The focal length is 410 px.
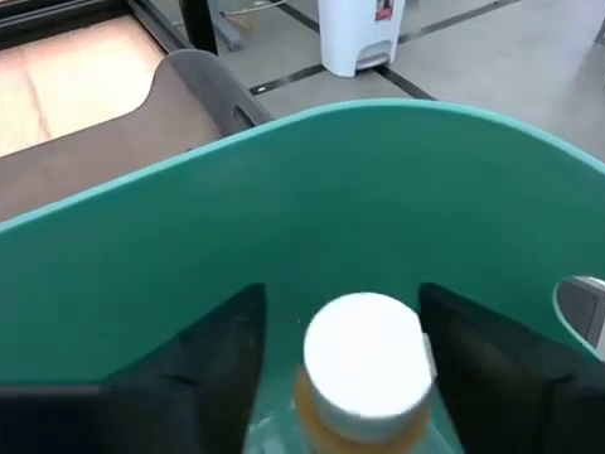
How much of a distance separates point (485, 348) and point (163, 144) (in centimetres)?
21.7

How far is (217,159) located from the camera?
0.094 m

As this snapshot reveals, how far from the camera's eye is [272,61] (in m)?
2.001

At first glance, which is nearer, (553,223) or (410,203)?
(553,223)

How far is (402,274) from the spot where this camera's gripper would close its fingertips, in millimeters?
34

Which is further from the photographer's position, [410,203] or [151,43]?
[151,43]

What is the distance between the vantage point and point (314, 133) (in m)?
0.102

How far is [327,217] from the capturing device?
0.390 feet

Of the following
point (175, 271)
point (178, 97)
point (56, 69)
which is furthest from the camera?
point (56, 69)

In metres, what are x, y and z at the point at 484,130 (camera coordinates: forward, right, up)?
(0.096, 0.043, 0.023)

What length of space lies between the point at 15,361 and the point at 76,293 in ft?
0.074

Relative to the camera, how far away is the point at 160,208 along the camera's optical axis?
0.094 metres

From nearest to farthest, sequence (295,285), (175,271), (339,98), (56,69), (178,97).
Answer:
(175,271) < (295,285) < (178,97) < (56,69) < (339,98)

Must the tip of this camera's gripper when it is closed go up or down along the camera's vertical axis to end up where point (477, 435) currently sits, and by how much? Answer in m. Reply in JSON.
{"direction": "down", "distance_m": 0.021}

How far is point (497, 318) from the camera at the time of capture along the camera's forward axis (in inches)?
3.19

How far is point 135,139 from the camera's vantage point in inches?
9.14

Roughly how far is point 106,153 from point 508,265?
0.690 ft

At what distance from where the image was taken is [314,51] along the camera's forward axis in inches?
80.52

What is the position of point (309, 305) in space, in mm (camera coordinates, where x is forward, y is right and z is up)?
(144, 2, -28)

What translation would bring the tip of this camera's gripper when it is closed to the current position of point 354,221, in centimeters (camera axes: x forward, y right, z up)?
(1.3, 0.5, 2.1)

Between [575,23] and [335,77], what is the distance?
4.542ft

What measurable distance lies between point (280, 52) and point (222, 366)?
2194mm

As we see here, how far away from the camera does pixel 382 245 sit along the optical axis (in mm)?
129

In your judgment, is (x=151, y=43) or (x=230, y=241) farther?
(x=151, y=43)

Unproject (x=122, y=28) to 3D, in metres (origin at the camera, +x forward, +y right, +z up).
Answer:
(0.413, -0.184, 0.203)

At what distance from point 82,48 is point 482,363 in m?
0.445

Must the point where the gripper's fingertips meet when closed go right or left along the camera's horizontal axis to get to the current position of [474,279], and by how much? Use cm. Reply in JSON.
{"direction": "right", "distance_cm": 4.0}
